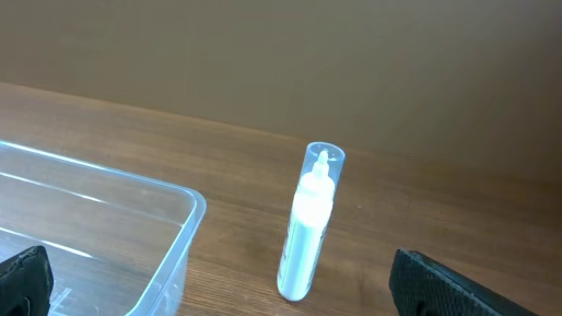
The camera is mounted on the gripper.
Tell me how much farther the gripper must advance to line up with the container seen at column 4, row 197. The forward distance from the fingertips along the approach axis to the container seen at column 4, row 197 is 9.9 inches.
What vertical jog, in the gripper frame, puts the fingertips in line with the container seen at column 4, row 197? The gripper's vertical error to the container seen at column 4, row 197, expressed in its own frame, is 6.0 inches down.
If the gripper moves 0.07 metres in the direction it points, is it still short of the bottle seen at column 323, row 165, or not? yes
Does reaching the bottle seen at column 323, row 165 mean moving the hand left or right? To grasp the bottle seen at column 323, row 165, the jaws have to slide right.
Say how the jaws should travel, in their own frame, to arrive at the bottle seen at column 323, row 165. The hand-frame displacement from the fingertips to the bottle seen at column 323, row 165 is 2.7 inches right, 2.4 inches down and 6.5 inches forward.
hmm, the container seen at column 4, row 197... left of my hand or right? To bring the tool in line with the container seen at column 4, row 197, nudge it left.
